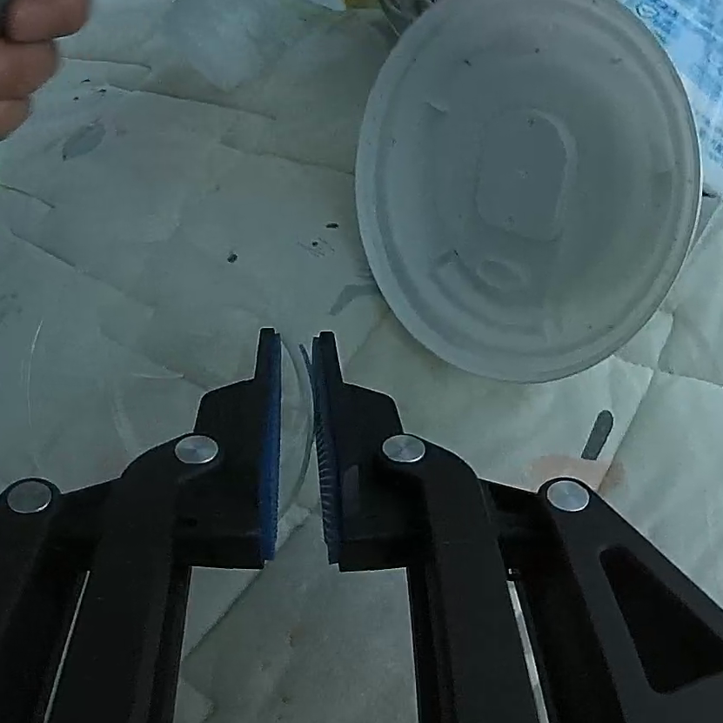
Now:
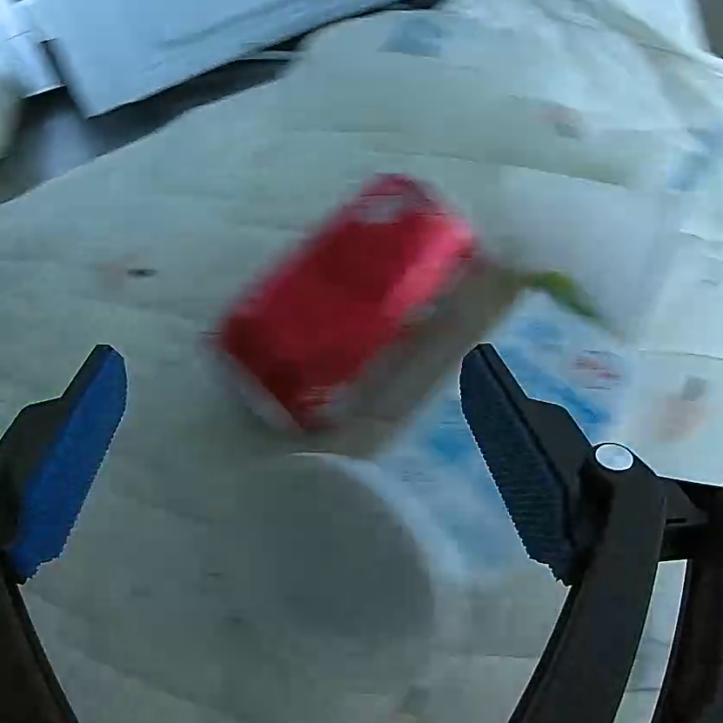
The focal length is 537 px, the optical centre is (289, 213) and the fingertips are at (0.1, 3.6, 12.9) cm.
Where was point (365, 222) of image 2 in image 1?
out of view
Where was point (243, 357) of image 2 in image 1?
out of view
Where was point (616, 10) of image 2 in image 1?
out of view
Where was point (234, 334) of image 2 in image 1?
out of view
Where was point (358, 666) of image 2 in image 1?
[535, 343]
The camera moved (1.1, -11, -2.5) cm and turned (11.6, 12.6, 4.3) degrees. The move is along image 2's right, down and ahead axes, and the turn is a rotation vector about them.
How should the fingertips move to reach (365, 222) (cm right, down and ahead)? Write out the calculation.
Match in image 1: out of view, so can't triangulate
Depth ≈ 21.2 cm
Right of the camera = (x − centre x) × depth ÷ focal length = (365 − 289) × 21.2 ÷ 537 = 3.0 cm
Down from the camera = (y − centre y) × depth ÷ focal length = (222 − 213) × 21.2 ÷ 537 = 0.4 cm
Offset = (right, down, depth) − fingertips = (3.0, 0.4, 21.2) − (0.1, 3.6, 12.9) = (2.9, -3.2, 8.3) cm
If I closed now, would that point be between the fingertips? no
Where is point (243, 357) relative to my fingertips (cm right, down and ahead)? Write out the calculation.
Match in image 1: out of view, so can't triangulate
Depth ≈ 18.9 cm
Right of the camera ≈ -1.7 cm
Down from the camera ≈ 5.2 cm
Offset = (right, down, depth) − fingertips = (-1.7, 5.2, 18.9) − (0.1, 3.6, 12.9) = (-1.8, 1.6, 6.0) cm
If I closed now, would that point be between the fingertips? no
